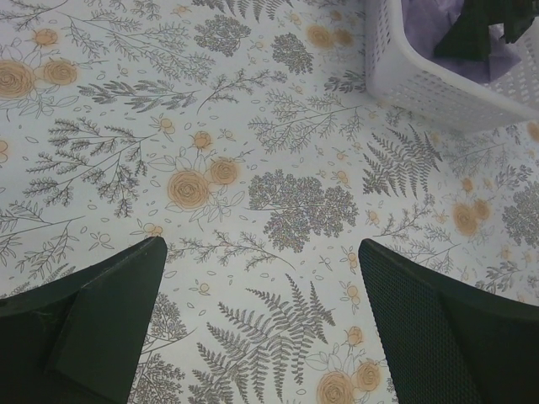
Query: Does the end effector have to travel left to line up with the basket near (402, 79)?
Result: no
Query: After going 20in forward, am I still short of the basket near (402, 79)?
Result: no
